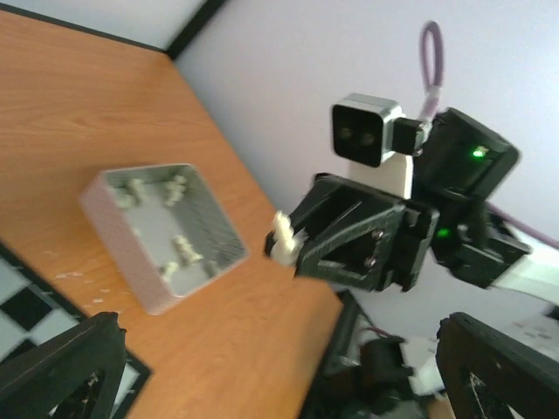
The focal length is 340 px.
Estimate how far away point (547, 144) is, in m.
0.620
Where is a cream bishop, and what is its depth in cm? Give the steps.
Pixel: (281, 238)
Edge pixels: (274, 238), (299, 239)
Span in pixels = sqrt((299 - 274)^2 + (239 - 238)^2) = 25 px
Real span ≈ 1.4 cm
Distance = focal length * real span / span in pixels = 340 * 1.4 / 25 = 19.0 cm
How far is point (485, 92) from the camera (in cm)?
63.7
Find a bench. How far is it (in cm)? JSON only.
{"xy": [79, 105], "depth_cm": 48.4}
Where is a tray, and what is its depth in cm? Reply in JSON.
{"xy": [210, 263], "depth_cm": 50.6}
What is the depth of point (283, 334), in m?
0.547
